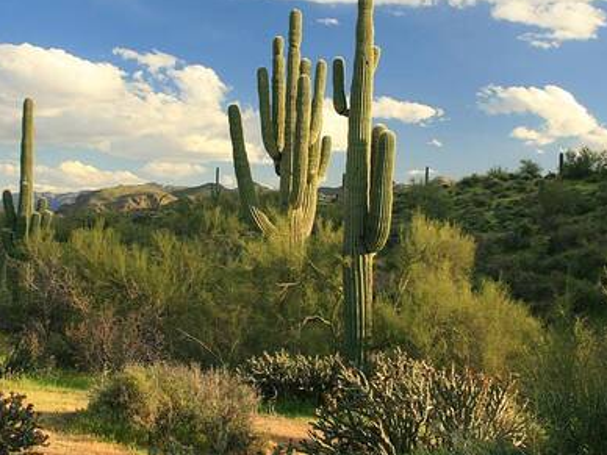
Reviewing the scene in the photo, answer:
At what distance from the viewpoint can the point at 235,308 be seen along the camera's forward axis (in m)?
20.2

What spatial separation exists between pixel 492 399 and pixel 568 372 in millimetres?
3622

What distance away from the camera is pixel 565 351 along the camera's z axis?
34.9ft

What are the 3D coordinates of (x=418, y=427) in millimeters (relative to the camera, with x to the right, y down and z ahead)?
(1244, 2166, 9068)

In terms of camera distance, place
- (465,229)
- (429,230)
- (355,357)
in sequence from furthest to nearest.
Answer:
(465,229), (429,230), (355,357)

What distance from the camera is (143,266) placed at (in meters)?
22.2

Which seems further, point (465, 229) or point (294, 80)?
point (465, 229)

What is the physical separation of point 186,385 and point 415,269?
26.7ft

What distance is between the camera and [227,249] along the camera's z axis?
2584 cm

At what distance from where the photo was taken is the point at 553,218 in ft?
104

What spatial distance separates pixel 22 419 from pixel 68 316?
43.3 feet

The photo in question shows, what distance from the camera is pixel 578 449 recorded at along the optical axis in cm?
535

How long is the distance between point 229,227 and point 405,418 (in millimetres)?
22238

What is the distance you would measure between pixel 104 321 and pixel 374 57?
8.45m

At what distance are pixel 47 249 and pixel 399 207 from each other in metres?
19.0

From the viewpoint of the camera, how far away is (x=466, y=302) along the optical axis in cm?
1719

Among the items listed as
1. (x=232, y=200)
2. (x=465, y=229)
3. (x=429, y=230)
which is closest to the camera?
(x=429, y=230)

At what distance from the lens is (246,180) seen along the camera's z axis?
69.8 ft

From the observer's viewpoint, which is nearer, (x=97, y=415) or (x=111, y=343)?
(x=97, y=415)

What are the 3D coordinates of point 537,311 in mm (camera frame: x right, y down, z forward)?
(6615, 2389, 23703)

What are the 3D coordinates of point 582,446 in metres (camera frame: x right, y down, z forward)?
(1.76, 1.38, 5.28)

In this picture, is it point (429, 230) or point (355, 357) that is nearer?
point (355, 357)

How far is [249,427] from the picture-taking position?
12.2 m
